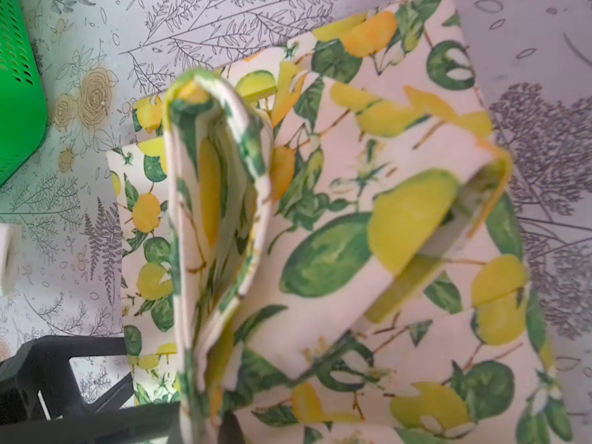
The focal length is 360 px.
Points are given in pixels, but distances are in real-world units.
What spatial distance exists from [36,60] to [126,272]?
218 millimetres

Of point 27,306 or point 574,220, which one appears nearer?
point 574,220

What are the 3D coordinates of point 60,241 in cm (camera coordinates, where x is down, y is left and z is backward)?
(1.5, 20.0, -26.8)

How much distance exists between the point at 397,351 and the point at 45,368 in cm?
19.4

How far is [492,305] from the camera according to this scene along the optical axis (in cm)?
14.8

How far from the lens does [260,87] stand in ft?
0.630

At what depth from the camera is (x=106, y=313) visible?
0.813ft

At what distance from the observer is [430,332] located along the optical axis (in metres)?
0.147

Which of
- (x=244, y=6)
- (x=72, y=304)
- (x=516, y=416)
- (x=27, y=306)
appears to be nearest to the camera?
(x=516, y=416)

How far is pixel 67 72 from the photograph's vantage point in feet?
0.871

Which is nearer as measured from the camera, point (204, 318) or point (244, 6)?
point (204, 318)

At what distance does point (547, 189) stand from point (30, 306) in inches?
14.41

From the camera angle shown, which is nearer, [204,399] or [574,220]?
[204,399]

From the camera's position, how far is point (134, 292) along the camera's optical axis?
21.1 cm

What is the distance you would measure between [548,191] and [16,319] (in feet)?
1.293

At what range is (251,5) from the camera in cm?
20.8

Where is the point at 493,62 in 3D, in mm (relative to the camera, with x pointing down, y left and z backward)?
(-60, -75, -170)

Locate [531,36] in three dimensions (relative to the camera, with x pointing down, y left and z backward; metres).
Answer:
(-0.066, -0.086, -0.167)

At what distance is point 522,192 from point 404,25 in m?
0.079

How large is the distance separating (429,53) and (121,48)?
202 millimetres

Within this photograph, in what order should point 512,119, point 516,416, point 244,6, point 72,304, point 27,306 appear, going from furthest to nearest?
point 27,306, point 72,304, point 244,6, point 512,119, point 516,416

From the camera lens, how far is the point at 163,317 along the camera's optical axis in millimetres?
207

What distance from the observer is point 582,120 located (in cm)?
16.2
